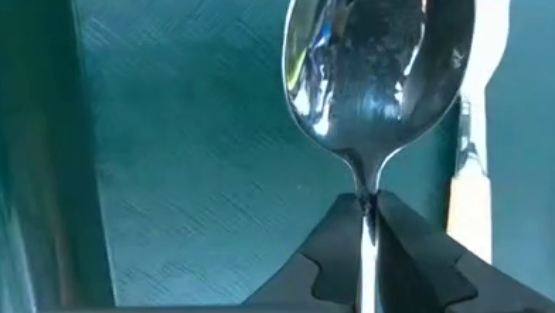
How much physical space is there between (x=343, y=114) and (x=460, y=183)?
59 millimetres

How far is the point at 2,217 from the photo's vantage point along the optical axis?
5.23 inches

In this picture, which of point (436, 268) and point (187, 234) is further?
point (187, 234)

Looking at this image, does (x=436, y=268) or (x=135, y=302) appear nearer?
(x=436, y=268)

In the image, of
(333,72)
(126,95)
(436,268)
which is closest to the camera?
(436,268)

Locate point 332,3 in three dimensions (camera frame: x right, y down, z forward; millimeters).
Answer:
(12, -33, 96)

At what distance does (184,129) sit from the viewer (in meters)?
0.131

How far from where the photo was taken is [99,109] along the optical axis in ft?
0.416

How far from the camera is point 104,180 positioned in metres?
0.135

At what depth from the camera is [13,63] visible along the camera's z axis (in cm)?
11.9

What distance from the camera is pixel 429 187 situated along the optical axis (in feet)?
0.459

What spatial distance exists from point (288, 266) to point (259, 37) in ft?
0.235

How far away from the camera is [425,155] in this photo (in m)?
0.135

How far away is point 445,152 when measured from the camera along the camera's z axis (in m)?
0.136

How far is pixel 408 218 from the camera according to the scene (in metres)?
0.088

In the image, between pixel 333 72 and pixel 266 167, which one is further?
pixel 266 167

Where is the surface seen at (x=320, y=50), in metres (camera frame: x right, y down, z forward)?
(0.010, -0.023, 0.098)

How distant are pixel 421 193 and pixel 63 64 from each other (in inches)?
4.20

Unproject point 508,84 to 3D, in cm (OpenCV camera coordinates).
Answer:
(7.0, -2.2, 13.2)

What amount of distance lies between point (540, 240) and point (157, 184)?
129mm

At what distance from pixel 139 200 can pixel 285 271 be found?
0.080 meters

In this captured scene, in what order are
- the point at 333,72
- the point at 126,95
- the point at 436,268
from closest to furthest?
the point at 436,268 < the point at 333,72 < the point at 126,95
